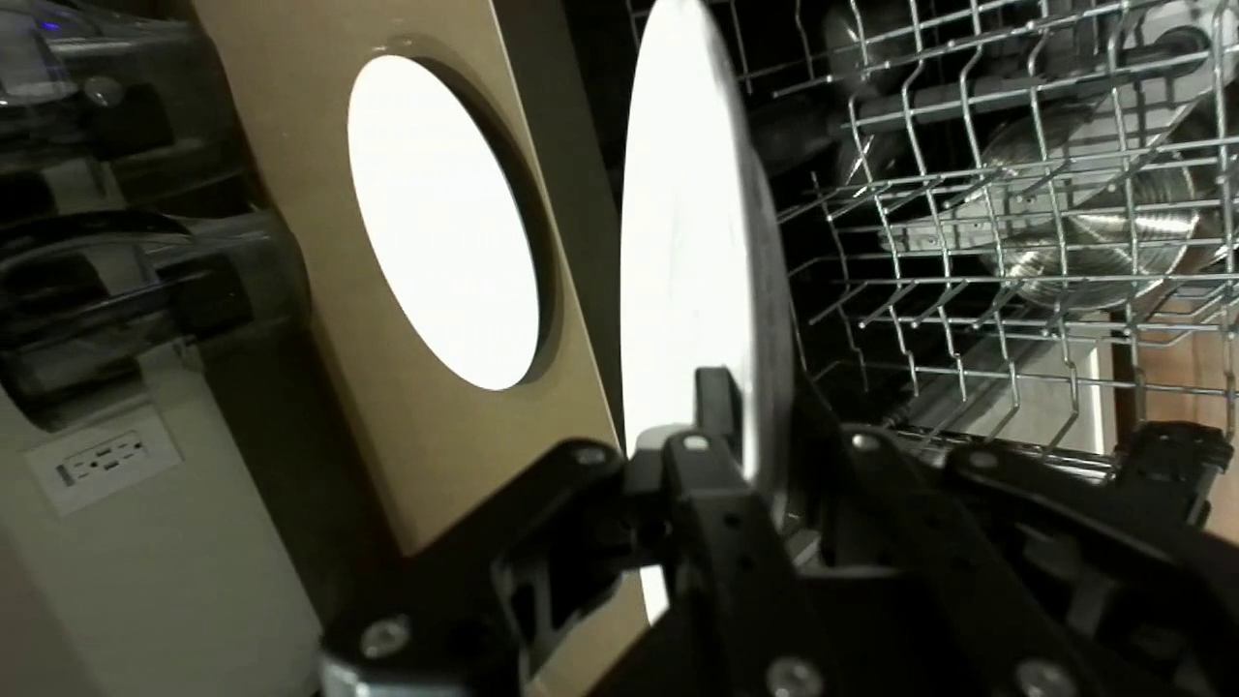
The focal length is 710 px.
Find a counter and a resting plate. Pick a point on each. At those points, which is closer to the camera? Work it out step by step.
Counter: pixel (465, 455), depth ≈ 58.5 cm
Resting plate: pixel (445, 223), depth ≈ 41.1 cm
Comparison: 41.1 < 58.5
Closer to the camera: resting plate
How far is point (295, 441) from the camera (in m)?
0.86
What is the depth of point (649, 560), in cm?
12.4
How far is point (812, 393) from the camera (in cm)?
15.4
